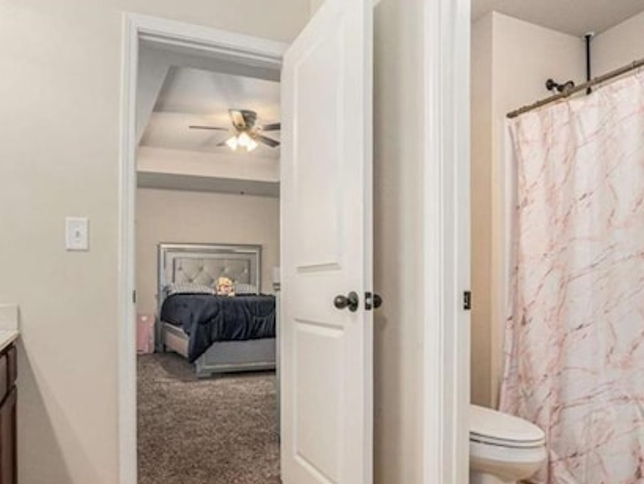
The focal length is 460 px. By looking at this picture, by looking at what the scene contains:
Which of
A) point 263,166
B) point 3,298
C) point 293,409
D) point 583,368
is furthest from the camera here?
point 263,166

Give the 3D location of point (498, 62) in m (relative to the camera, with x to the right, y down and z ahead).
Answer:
(0.92, -0.96, 2.75)

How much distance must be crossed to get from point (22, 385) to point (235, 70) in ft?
5.59

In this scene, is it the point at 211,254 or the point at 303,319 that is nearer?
the point at 303,319

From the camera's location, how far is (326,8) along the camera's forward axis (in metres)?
1.79

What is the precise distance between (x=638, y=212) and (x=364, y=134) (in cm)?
135

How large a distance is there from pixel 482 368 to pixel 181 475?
5.65ft

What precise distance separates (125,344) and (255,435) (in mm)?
1289

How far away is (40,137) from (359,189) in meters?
1.25

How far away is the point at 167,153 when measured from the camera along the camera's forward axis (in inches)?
214

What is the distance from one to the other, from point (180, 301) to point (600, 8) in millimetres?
4282

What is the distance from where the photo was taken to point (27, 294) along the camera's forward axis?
1.63 metres

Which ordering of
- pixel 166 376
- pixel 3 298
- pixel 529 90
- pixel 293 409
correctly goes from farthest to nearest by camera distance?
1. pixel 166 376
2. pixel 529 90
3. pixel 293 409
4. pixel 3 298

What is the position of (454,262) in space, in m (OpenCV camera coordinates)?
(0.39, 0.07, 1.48)

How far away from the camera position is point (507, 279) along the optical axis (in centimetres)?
261

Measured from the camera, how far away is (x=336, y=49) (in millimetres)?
1711

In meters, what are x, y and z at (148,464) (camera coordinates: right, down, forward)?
(-0.89, 1.15, 2.21)

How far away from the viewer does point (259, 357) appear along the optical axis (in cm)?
458

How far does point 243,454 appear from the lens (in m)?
2.42

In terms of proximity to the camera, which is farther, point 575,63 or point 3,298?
point 575,63

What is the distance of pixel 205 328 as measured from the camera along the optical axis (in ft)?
13.9

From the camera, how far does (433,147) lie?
4.93ft

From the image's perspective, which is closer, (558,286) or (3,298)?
(3,298)
